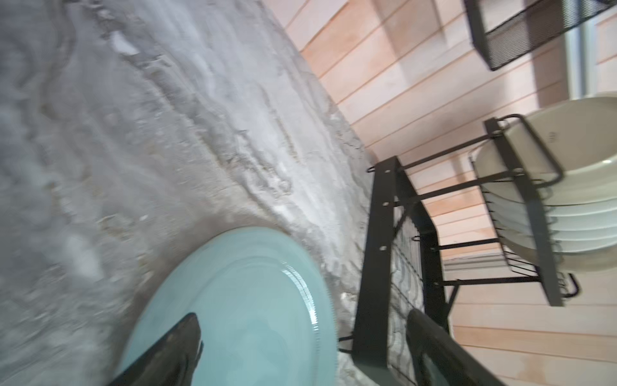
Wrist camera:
Query: Estimate the camera's range to the plate located at (249, 282). (Unit: cm) Reply in plain English.
Result: The camera sees the plate located at (249, 282) at a depth of 22.6cm.
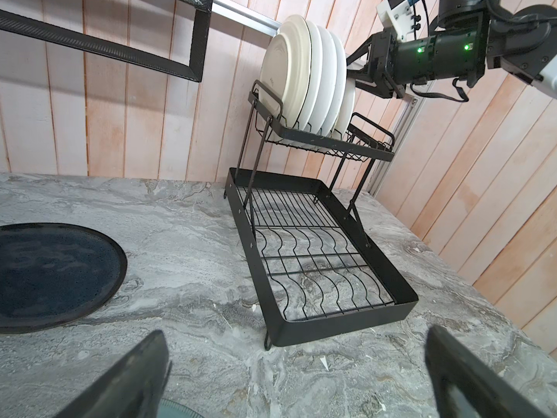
Query: Estimate the camera's range to the dish rack located at (330, 288). (Unit: cm) Reply in plain English.
Result: The camera sees the dish rack located at (330, 288) at a depth of 51.8cm.
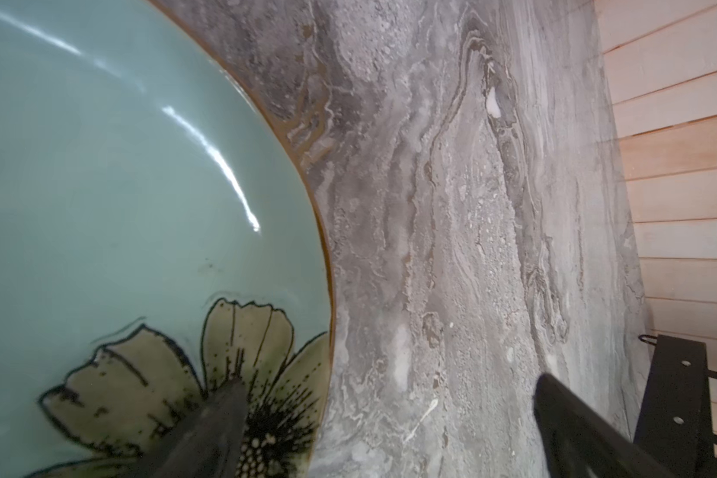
Query: Estimate the camera's range to the plate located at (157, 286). (Unit: cm) Reply in plain English.
Result: The camera sees the plate at a depth of 8.8cm.
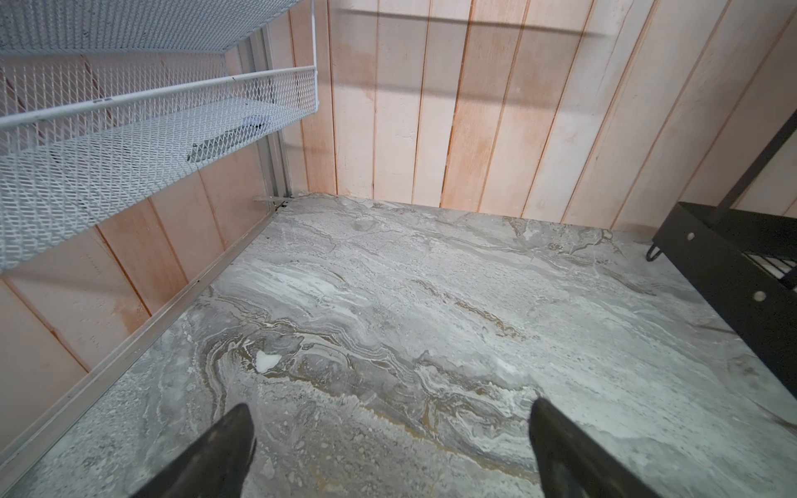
Query: Estimate the camera's range to the slotted tier located at (89, 156). (Unit: cm) Reply in plain English.
Result: The camera sees the slotted tier located at (89, 156) at a depth of 13.7cm.
